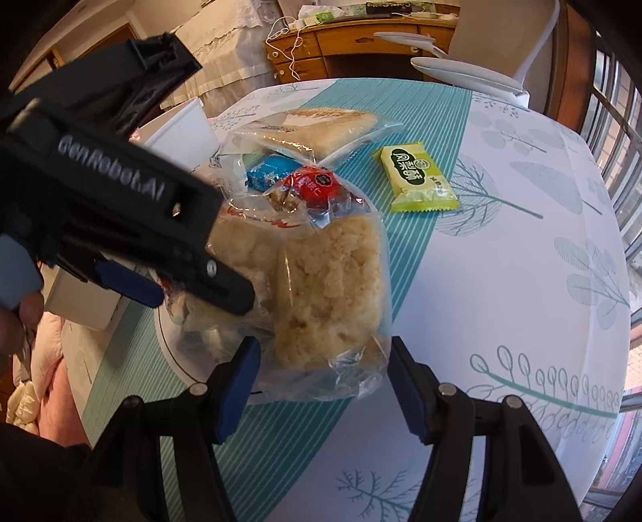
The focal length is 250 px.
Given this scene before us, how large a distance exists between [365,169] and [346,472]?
8.58 inches

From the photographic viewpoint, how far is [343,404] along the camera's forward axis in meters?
0.117

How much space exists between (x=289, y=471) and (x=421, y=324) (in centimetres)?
11.2

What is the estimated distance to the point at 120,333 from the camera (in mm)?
187

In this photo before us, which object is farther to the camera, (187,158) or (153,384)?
(187,158)

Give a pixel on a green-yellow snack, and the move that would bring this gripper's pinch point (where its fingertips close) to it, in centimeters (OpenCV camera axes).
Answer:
[417, 177], offset (6.6, -10.6, 2.4)

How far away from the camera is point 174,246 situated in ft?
0.258

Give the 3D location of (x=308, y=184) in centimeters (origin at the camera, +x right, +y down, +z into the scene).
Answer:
(-0.8, -5.6, 14.2)

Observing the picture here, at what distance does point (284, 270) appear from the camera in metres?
0.119

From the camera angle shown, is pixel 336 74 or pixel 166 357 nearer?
pixel 166 357

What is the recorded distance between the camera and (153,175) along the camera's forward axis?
0.215ft

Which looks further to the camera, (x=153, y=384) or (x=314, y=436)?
(x=153, y=384)

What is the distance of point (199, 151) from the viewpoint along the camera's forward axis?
261 millimetres

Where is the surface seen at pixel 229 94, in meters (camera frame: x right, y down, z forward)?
(-0.613, -1.205, 1.218)

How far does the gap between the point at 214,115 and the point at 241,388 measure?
197.5 centimetres

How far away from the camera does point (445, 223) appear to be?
0.151 metres

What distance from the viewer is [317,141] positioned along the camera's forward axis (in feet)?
0.589

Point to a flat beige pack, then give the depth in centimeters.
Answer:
(317, 125), 18.9 centimeters

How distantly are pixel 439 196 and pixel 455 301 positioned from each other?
72 millimetres
